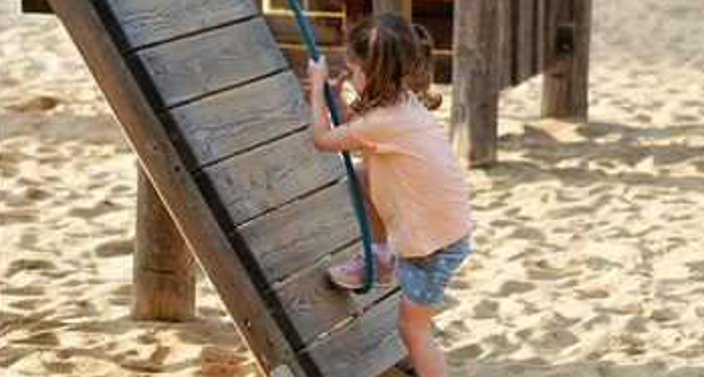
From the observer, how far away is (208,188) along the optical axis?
340 inches

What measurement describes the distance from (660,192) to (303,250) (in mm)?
5754

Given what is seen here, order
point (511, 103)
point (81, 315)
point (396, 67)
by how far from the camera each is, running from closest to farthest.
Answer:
point (396, 67) < point (81, 315) < point (511, 103)

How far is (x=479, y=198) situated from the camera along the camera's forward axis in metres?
14.3

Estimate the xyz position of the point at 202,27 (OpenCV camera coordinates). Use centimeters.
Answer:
(-41, -44, 923)

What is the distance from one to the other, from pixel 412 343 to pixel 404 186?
434mm

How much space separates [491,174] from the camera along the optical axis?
15056 mm

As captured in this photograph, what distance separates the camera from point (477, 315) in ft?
36.3

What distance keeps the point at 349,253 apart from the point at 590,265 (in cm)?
308

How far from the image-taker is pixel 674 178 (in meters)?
15.0

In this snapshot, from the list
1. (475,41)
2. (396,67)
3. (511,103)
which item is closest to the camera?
(396,67)

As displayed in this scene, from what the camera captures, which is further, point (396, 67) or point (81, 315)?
point (81, 315)

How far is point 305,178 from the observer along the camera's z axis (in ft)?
30.5

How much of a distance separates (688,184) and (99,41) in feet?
21.5

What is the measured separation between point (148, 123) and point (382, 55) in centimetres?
66

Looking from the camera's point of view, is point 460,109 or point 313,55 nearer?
point 313,55

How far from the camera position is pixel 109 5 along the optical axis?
343 inches

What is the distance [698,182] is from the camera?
1491 cm

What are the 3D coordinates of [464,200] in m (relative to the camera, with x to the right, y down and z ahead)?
(0.29, 0.03, 8.63)

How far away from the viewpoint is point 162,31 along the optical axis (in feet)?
29.4

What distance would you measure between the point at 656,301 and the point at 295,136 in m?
2.35

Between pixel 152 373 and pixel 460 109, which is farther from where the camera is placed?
pixel 460 109

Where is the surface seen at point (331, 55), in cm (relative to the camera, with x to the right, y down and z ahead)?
(-10, -64, 1615)
